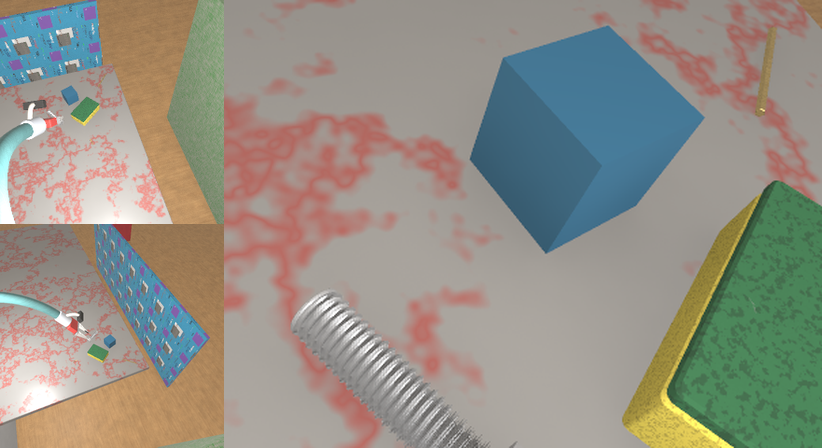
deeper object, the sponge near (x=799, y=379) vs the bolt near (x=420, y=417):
The sponge
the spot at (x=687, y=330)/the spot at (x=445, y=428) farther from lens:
The spot at (x=687, y=330)
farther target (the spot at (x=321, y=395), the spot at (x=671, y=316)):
The spot at (x=671, y=316)
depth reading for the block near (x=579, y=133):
16.0 centimeters
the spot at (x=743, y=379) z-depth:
14.6 centimeters
